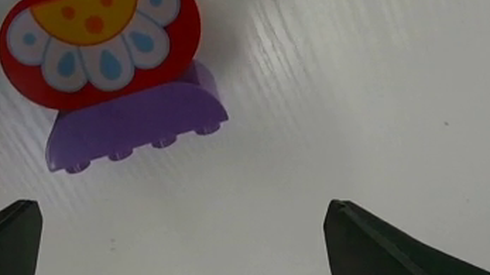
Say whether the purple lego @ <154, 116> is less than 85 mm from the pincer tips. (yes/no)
yes
